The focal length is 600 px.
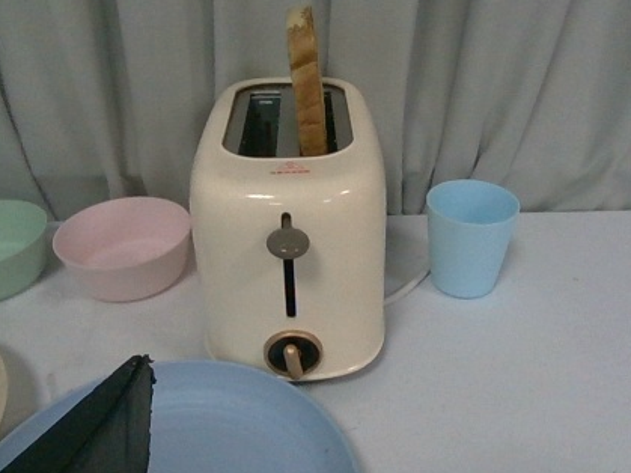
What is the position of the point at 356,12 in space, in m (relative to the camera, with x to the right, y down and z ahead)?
(0.034, -0.184, 0.489)

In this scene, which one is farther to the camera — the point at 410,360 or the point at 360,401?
the point at 410,360

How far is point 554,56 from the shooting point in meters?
0.529

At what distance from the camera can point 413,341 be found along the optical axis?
0.481 m

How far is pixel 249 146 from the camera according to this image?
0.438 m

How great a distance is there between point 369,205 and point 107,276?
24.5 cm

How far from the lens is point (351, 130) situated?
0.426 meters

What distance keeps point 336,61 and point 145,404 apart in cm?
45.8

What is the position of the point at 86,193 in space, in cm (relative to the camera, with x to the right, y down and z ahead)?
(-23.0, -4.3, 60.5)

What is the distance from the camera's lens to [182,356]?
1.538ft

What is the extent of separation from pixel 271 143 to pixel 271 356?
177 millimetres

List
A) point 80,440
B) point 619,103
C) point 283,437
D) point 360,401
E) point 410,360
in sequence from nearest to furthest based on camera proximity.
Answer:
1. point 80,440
2. point 283,437
3. point 360,401
4. point 410,360
5. point 619,103

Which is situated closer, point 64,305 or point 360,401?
point 360,401

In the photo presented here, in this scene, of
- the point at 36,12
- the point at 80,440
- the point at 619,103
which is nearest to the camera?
the point at 80,440

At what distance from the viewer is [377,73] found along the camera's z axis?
523mm

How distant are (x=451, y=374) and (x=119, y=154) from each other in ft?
1.186

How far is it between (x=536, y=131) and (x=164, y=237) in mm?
376

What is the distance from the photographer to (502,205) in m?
0.519

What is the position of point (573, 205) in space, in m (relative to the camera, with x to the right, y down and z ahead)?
(0.277, -0.033, 0.638)

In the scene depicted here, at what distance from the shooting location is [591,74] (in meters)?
0.536

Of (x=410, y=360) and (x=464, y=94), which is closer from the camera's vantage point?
(x=410, y=360)

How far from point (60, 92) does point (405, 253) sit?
0.351 meters

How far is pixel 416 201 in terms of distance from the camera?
2.055 feet
